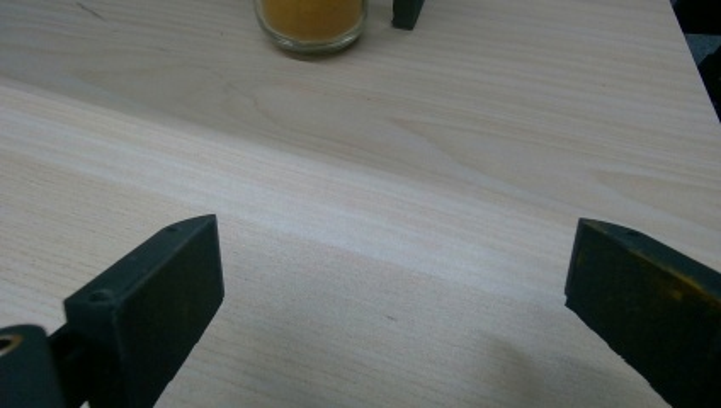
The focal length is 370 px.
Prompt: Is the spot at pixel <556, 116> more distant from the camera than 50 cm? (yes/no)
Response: No

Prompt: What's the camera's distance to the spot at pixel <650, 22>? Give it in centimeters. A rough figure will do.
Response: ~29 cm

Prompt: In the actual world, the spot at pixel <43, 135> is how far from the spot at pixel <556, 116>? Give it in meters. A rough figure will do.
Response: ~0.30 m

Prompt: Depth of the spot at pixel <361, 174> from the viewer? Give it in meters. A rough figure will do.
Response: ~0.20 m

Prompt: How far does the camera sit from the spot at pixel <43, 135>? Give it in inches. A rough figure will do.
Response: ~8 in

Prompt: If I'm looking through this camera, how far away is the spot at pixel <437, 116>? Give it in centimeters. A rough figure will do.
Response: ~23 cm

